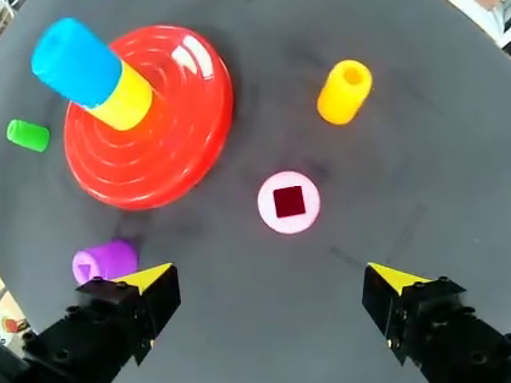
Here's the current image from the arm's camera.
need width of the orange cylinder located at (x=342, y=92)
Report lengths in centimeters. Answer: 3.0 centimeters or so.
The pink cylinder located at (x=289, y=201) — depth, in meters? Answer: Close to 0.150 meters.
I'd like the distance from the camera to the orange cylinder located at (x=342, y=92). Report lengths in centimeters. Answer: I'd say 16.0 centimeters.
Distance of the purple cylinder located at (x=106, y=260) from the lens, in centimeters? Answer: Approximately 15.5 centimeters.
